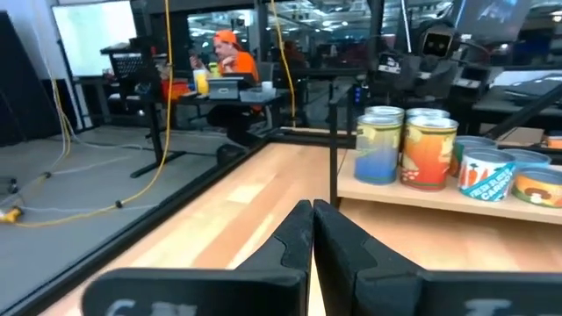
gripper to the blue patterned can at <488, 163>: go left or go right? right
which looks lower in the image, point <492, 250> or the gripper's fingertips Point <492, 250>
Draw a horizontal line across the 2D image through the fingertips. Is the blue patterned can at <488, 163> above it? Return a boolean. True
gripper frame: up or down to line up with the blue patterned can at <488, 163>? down
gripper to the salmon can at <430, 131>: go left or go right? right
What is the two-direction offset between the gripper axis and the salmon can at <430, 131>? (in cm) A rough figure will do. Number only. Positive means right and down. 19, 4
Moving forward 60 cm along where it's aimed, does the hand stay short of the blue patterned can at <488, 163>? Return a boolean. False
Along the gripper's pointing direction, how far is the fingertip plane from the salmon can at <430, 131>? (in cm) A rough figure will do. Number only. 29
